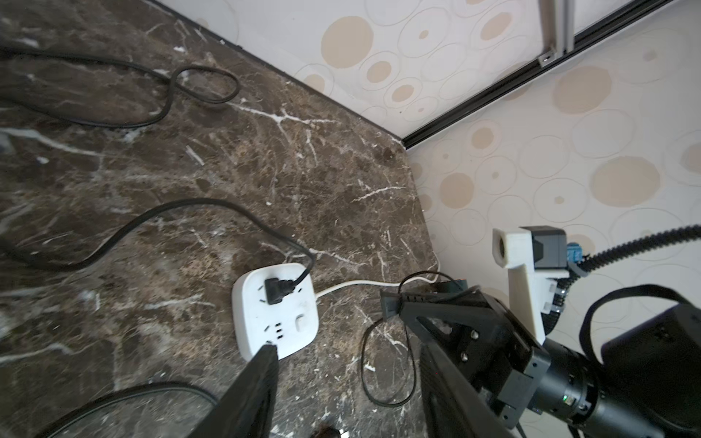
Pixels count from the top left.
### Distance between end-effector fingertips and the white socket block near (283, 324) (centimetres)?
21.5cm

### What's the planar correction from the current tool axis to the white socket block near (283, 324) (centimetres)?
left: 7.4cm, then down: 14.4cm

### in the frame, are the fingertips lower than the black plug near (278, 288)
yes

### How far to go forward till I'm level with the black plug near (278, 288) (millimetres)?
158mm

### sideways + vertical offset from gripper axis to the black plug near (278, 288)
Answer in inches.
left: 3.1in, then down: 4.3in

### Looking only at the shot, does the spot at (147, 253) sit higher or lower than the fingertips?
higher

